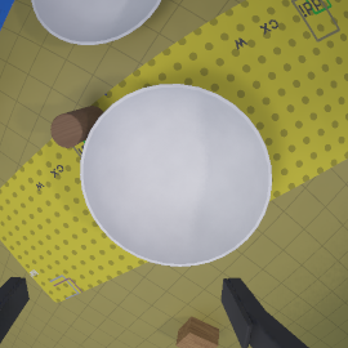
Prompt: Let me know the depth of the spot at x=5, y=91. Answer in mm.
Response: About 327 millimeters

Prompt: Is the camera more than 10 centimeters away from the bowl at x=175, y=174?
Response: Yes

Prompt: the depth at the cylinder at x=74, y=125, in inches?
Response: About 10.2 inches

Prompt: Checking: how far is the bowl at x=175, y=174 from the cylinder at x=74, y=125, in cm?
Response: About 13.0 centimeters

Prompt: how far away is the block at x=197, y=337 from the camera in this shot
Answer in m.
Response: About 0.374 meters

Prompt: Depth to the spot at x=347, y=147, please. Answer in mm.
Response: About 303 millimeters

